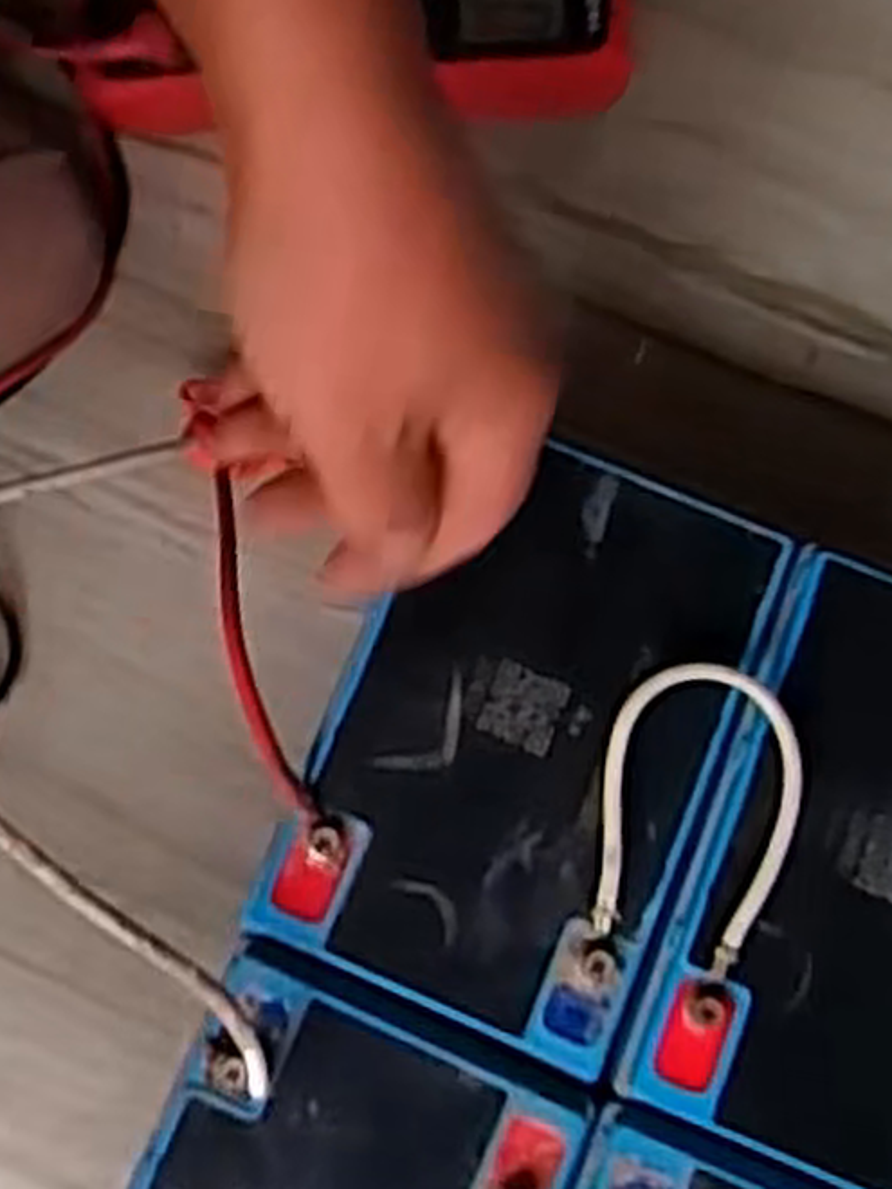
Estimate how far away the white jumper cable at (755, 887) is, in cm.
35.6
